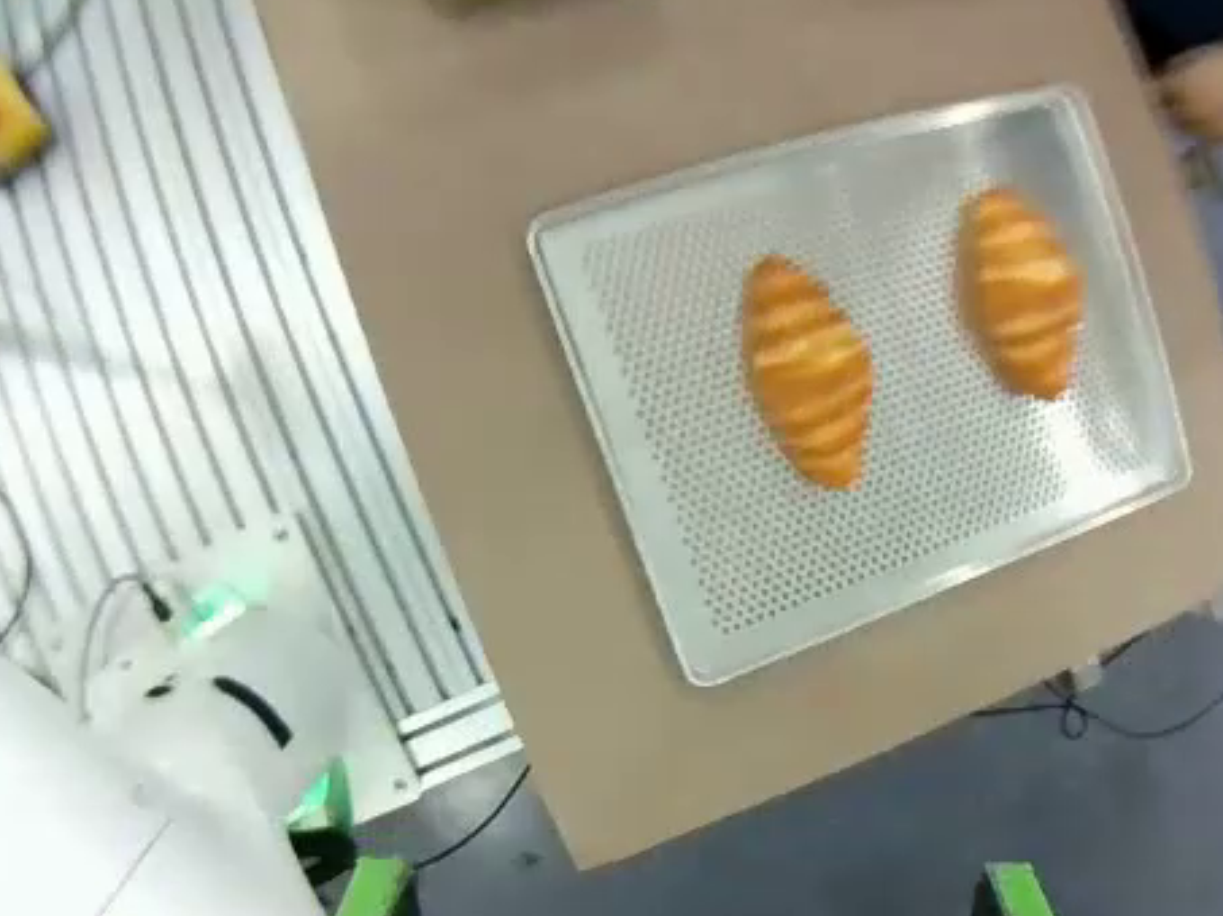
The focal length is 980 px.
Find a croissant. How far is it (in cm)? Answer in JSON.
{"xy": [811, 374], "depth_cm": 56.0}
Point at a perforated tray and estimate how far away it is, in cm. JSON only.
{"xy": [768, 563], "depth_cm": 61.9}
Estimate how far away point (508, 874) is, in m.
1.56
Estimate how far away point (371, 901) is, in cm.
11.7
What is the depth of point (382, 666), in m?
0.71
